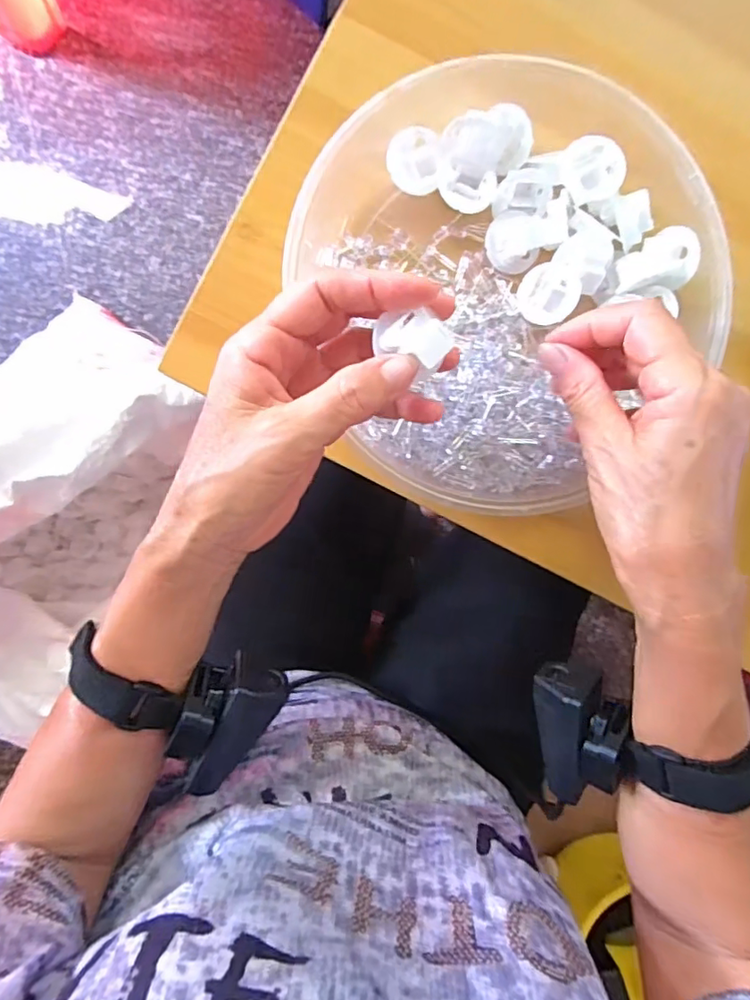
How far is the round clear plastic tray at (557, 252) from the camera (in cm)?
29.6
